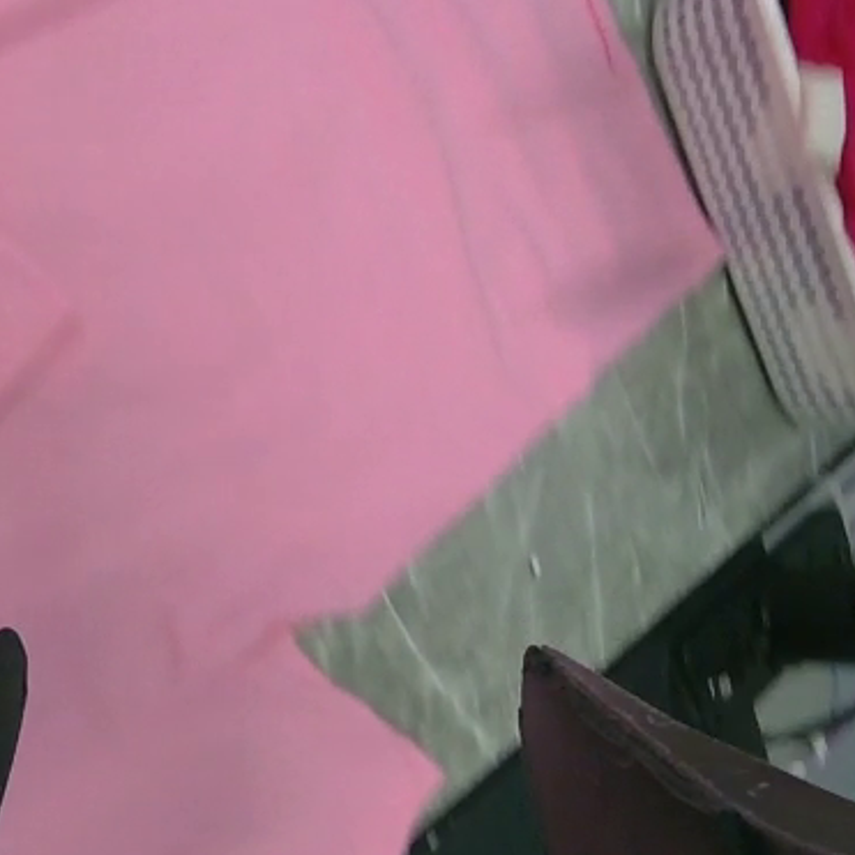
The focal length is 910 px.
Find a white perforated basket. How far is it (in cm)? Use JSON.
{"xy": [727, 54], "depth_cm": 49.2}
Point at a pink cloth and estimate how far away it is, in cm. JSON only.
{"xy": [351, 236], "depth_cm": 41.4}
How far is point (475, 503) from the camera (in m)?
0.45
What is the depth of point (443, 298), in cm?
44.1
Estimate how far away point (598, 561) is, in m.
0.50
